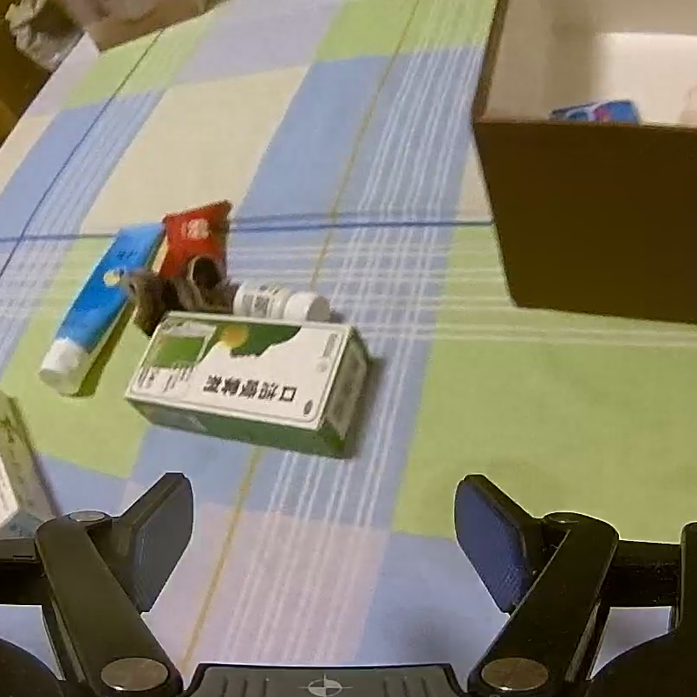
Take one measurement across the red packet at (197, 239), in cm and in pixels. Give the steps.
Real size ≈ 3.8 cm
Endpoints: (166, 237), (225, 242)
Apparent size = √((225 − 166)² + (242 − 237)²) = 59 px
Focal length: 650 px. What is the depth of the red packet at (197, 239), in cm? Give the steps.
Depth = focal length × real size / apparent size = 650 × 3.8 / 59 = 41.9 cm
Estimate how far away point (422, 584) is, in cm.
25.2
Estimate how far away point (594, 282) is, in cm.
27.3
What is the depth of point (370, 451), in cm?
29.6
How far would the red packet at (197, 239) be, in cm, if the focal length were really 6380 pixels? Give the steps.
Depth = focal length × real size / apparent size = 6380 × 3.8 / 59 = 410.9 cm
